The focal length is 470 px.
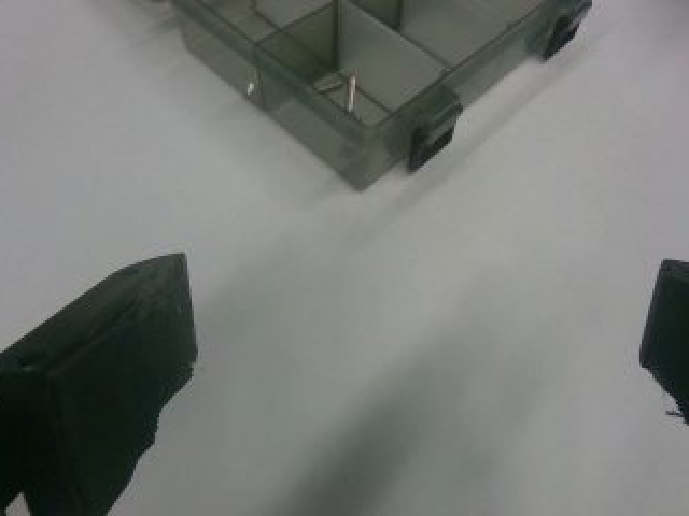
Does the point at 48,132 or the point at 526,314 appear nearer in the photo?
the point at 526,314

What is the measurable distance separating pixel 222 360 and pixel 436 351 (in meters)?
0.079

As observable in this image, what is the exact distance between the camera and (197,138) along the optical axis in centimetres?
21.9

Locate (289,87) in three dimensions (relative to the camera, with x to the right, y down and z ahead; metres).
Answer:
(-0.022, -0.069, 0.190)

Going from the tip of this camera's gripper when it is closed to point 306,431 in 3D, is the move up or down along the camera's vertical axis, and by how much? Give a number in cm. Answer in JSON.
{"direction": "down", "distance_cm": 5.2}

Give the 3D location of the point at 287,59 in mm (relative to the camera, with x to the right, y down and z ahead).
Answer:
(-25, -89, 211)

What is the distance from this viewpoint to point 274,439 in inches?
6.30

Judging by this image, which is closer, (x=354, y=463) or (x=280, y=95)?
(x=354, y=463)

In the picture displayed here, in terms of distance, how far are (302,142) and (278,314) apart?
0.085 metres

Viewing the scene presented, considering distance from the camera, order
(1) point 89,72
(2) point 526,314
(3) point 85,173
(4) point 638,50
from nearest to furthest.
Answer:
(2) point 526,314 → (3) point 85,173 → (1) point 89,72 → (4) point 638,50

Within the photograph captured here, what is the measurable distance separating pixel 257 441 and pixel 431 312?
0.261 feet

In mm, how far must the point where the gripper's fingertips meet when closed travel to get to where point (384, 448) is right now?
75

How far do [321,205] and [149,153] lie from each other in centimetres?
8.1

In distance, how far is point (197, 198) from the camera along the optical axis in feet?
0.669

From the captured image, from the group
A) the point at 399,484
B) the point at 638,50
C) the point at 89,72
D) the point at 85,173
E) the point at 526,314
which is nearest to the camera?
the point at 399,484

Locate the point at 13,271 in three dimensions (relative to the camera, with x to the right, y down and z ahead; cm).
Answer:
(-12.5, 0.5, 18.4)

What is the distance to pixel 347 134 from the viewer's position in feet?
0.588

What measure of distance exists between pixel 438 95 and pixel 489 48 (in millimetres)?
37

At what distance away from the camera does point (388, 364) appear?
0.570 ft

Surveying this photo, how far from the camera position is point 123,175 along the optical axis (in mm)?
208

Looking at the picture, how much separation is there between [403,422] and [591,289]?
0.326 feet

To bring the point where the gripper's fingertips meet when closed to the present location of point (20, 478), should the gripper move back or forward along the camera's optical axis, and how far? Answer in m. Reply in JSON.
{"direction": "back", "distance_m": 0.052}

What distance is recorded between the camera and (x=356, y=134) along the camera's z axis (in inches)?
6.94

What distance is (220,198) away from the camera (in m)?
0.204

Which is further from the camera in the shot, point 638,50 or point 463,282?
point 638,50

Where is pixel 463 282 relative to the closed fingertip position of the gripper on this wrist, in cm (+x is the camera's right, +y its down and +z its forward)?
(3.3, 0.3, 7.8)

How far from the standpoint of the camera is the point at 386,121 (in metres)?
0.175
